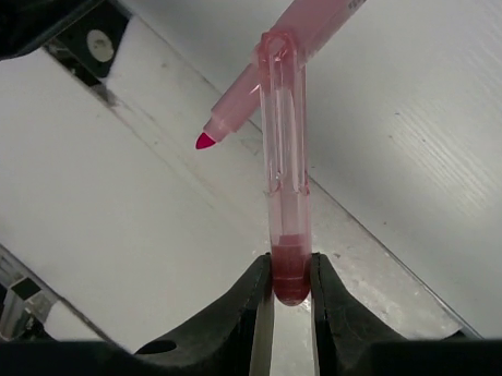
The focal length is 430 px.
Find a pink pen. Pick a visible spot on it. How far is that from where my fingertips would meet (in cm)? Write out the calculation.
Where the fingertips would meet: at (293, 261), depth ~ 14.9 cm
Pink pen: at (281, 74), depth ~ 12.3 cm
Forward = object depth - fingertip depth = 12.3 - 14.9 = -2.6 cm
Right of the fingertips ~ -0.3 cm
Down from the fingertips ~ -5.7 cm
Distance = sqrt(forward**2 + right**2 + down**2) = sqrt((-2.6)**2 + (-0.3)**2 + (-5.7)**2) = 6.3 cm
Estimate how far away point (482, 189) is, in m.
0.324
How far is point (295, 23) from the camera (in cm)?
13.0
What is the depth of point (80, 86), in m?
0.444
